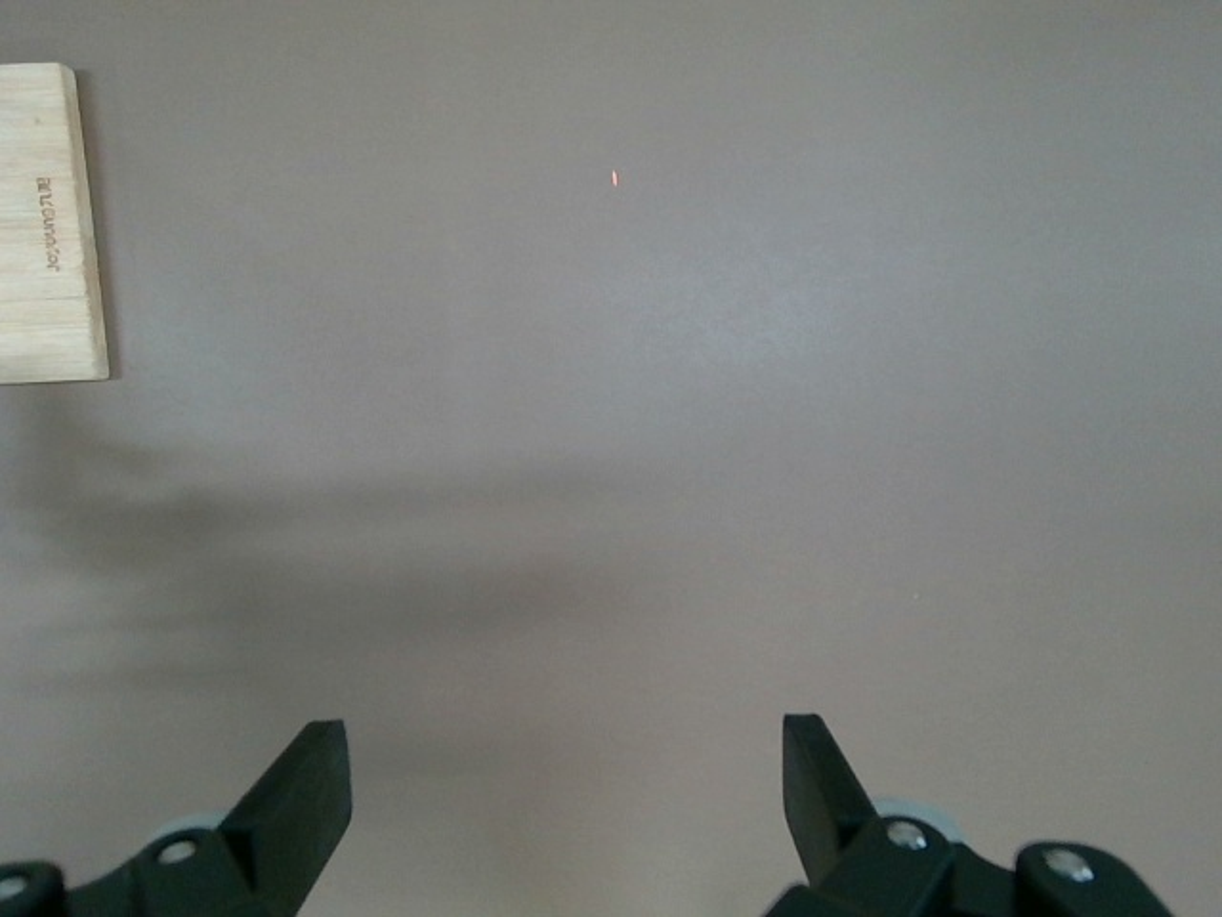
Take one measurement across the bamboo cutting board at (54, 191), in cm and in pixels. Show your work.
Actual size ≈ 23.7 cm
Endpoints: (54, 63), (54, 381)
Size in pixels = 381 − 63 = 318 px
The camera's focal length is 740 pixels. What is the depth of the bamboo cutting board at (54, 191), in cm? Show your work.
Distance = focal length × actual size / size in pixels = 740 × 23.7 / 318 = 55.2 cm
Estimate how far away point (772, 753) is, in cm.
62.2
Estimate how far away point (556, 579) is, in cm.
60.7
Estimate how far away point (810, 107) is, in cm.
56.0
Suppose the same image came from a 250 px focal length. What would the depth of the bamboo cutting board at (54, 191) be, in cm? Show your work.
Distance = focal length × actual size / size in pixels = 250 × 23.7 / 318 = 18.6 cm
